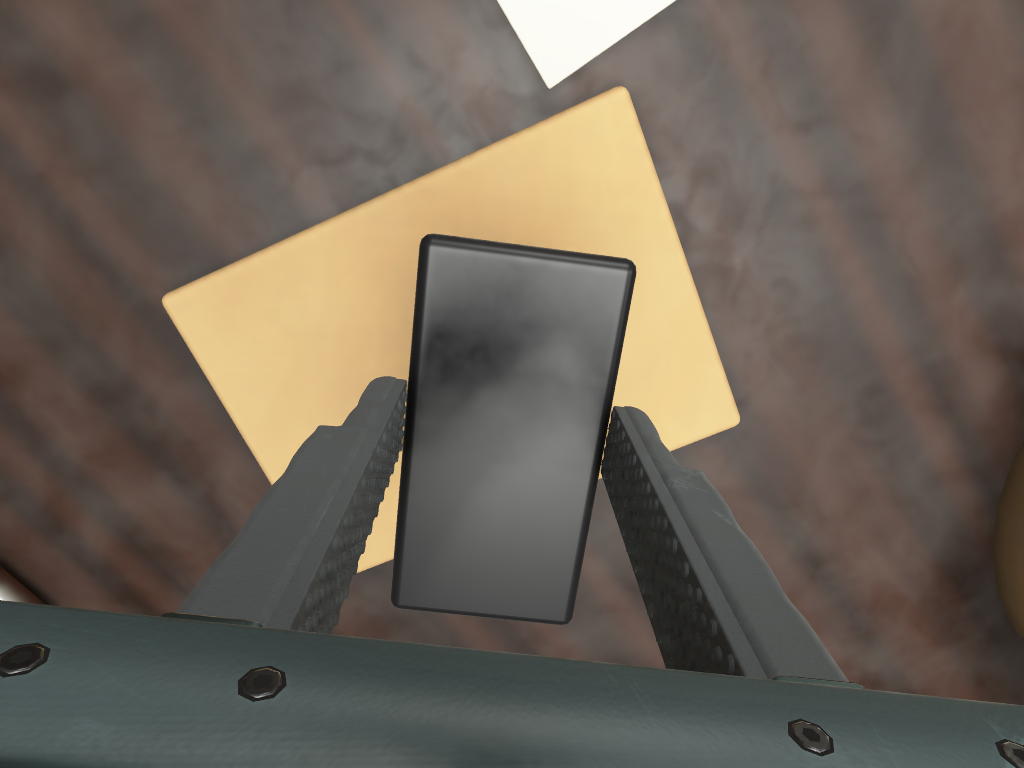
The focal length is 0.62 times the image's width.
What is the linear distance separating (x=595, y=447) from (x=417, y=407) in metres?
0.058

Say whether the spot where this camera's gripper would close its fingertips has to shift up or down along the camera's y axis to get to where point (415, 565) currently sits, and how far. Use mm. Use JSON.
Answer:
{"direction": "down", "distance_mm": 48}

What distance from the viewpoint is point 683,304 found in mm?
336

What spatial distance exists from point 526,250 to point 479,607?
123 mm

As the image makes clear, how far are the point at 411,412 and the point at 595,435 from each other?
5.8cm

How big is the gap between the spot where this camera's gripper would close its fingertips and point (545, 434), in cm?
1.3

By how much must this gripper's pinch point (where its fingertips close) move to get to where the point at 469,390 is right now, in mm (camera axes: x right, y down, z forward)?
(-11, -12, -8)

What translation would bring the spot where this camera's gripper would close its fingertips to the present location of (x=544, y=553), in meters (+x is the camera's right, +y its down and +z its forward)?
(0.013, 0.043, 0.010)

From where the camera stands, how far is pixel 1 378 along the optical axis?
0.357 meters

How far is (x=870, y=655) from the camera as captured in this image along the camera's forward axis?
1.380 feet

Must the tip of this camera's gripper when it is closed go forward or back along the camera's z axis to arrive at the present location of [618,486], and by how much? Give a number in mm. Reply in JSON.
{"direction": "back", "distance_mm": 25}

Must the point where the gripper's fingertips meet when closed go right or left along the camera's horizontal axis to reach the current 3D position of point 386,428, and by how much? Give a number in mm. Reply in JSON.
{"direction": "left", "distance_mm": 31}

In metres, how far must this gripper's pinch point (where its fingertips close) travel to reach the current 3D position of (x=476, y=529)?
0.037

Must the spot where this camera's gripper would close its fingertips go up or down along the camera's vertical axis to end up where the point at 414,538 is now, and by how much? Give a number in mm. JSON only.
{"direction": "down", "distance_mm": 38}

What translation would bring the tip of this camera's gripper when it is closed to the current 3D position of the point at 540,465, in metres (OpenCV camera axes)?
(0.011, 0.012, 0.000)

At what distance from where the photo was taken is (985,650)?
1.379 feet

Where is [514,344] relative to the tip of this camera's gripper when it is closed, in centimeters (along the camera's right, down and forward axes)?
(0.3, -2.6, -1.3)

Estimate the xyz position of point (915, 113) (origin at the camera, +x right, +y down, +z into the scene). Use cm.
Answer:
(20.0, -13.4, 32.0)

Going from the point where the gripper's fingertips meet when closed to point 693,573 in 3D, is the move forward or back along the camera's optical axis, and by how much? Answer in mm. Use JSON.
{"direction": "back", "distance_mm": 89}

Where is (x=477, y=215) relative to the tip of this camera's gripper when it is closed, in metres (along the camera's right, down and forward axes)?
(-0.015, -0.098, 0.114)
